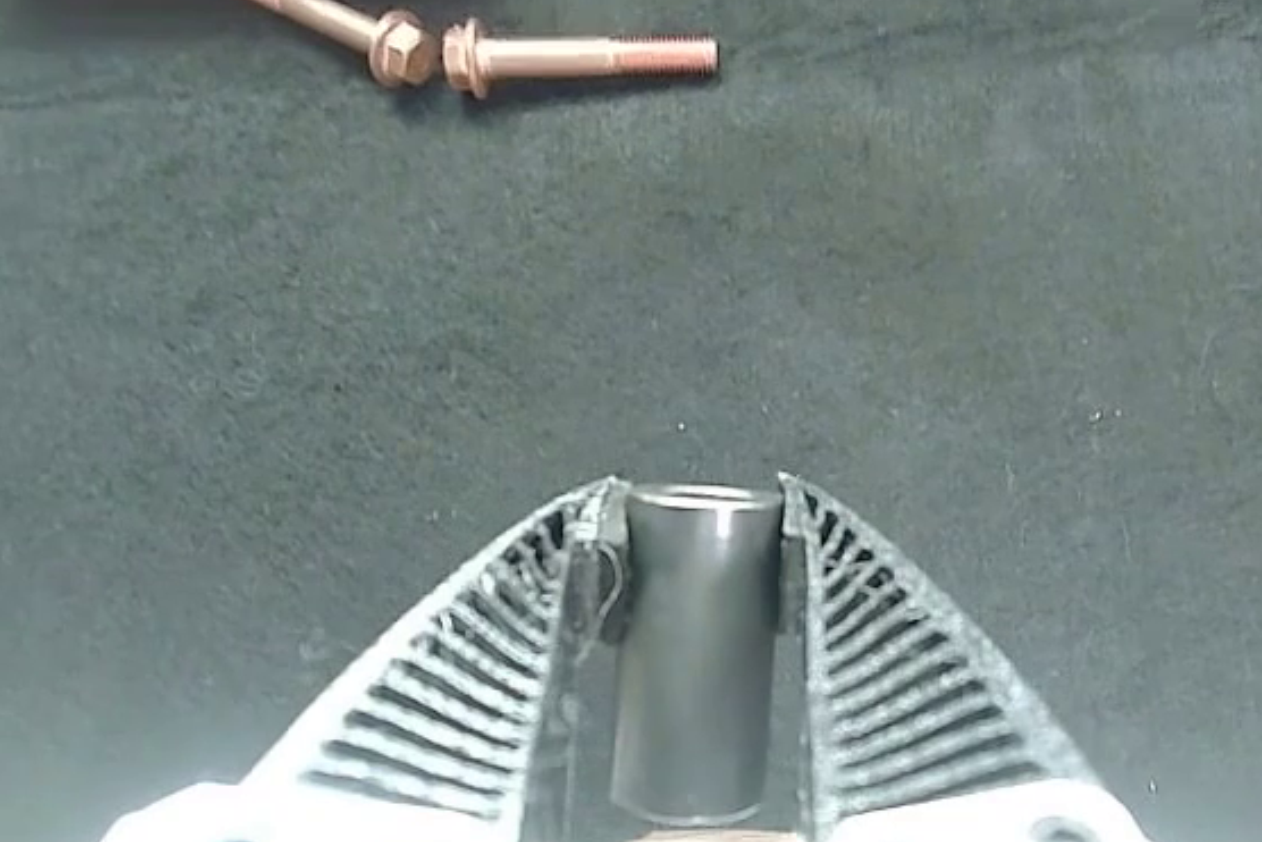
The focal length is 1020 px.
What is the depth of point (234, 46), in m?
0.305
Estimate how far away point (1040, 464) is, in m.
0.265
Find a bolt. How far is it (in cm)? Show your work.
Pixel: (480, 60)
Edge pixels: (443, 57), (716, 57)
Size in pixels = 716 - 443 = 273 px
True size ≈ 7.7 cm
Depth = focal length * true size / size in pixels = 1020 * 7.7 / 273 = 28.8 cm
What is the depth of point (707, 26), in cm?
29.9
